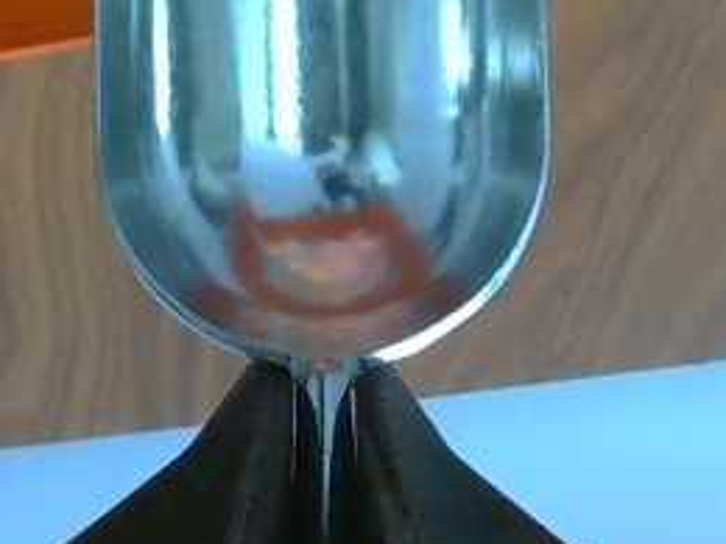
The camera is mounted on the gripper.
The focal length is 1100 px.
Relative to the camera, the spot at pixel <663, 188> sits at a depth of 357 millimeters.
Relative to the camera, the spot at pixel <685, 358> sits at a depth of 476 millimeters.
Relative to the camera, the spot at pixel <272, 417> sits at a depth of 109 millimeters.
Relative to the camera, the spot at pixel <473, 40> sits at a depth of 112 millimeters.
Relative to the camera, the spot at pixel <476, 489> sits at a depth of 94 millimeters.
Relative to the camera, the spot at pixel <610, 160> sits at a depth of 336 millimeters.
